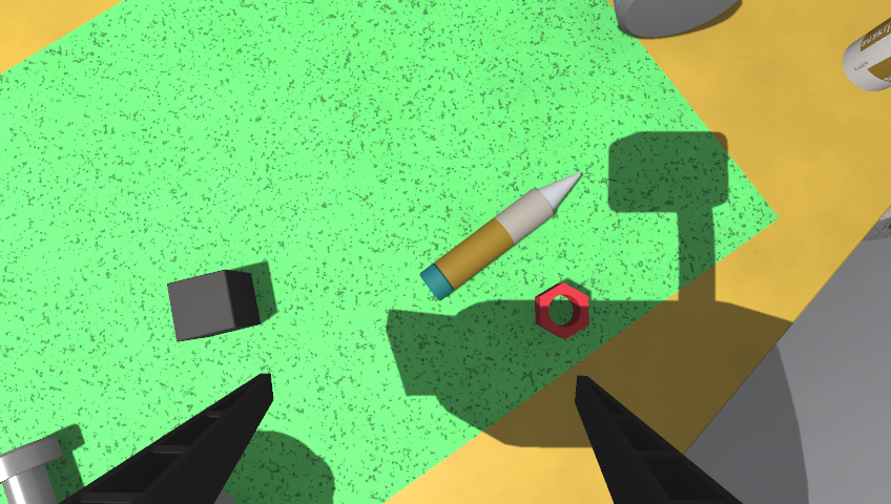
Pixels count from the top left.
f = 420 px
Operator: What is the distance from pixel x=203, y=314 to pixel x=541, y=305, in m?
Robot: 0.170
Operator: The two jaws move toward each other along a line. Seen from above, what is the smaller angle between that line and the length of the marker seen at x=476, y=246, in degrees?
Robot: 37
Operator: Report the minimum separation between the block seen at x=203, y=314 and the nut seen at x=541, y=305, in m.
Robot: 0.152
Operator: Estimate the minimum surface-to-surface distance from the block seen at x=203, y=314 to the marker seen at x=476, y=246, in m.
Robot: 0.092
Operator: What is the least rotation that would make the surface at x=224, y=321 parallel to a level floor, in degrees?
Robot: 0
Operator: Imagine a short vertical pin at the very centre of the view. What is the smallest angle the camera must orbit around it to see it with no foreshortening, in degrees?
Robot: 83
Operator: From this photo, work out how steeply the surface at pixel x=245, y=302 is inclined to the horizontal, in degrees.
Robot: 90
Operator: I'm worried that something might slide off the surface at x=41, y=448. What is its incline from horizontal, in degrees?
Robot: 80
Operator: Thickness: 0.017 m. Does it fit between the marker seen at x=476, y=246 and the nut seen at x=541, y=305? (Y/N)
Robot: Y
